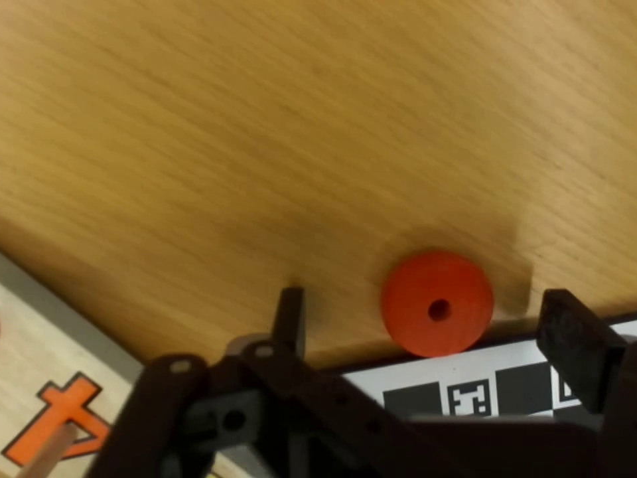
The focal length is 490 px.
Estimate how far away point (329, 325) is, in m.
0.166
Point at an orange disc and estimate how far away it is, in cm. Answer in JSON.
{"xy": [436, 291], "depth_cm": 15.5}
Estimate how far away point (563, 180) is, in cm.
15.7
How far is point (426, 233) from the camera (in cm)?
15.8
